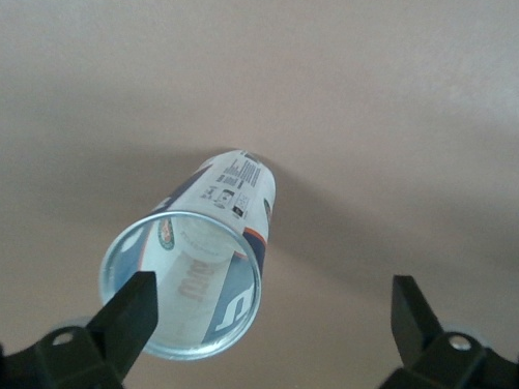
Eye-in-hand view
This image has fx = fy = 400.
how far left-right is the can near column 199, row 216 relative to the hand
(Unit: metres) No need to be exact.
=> Left: 0.04 m
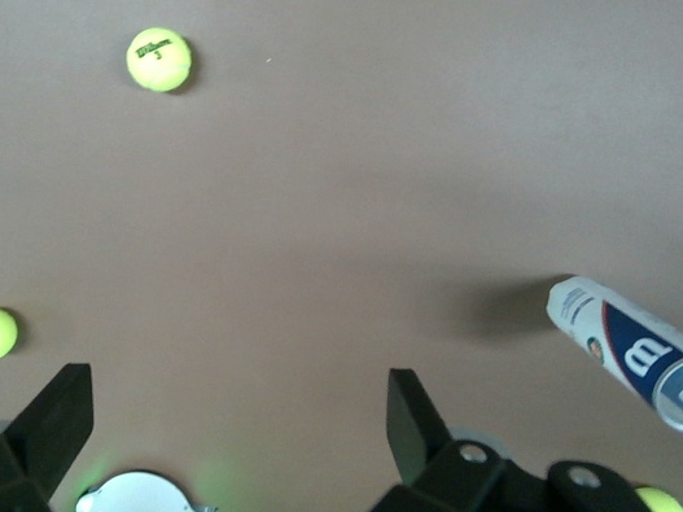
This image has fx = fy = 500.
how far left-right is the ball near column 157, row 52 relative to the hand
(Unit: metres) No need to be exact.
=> Left: 0.11 m
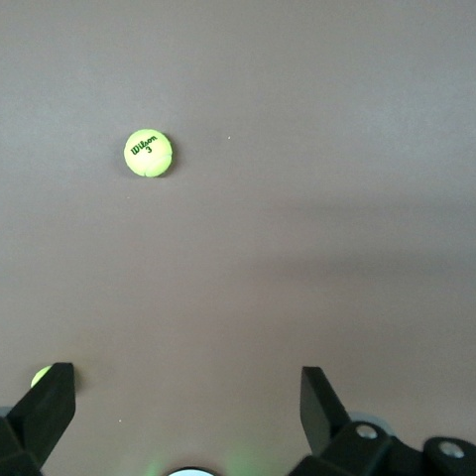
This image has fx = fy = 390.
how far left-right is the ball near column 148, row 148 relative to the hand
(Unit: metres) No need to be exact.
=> Left: 0.08 m
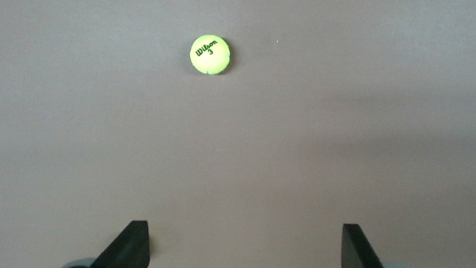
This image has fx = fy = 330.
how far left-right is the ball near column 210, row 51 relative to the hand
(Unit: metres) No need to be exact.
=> Left: 0.09 m
